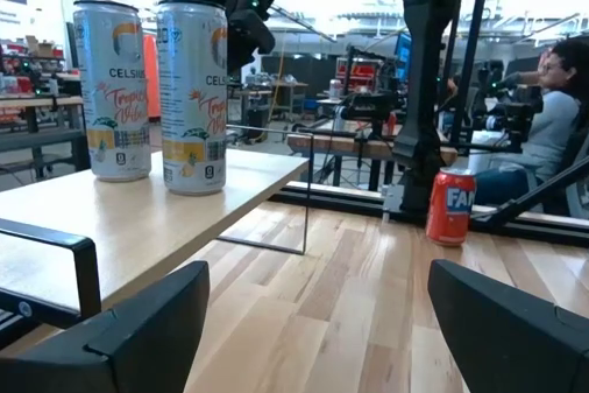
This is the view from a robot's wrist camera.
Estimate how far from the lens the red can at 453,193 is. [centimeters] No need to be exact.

61 centimeters

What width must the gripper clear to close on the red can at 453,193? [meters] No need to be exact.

0.07 meters

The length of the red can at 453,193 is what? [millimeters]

128 millimeters

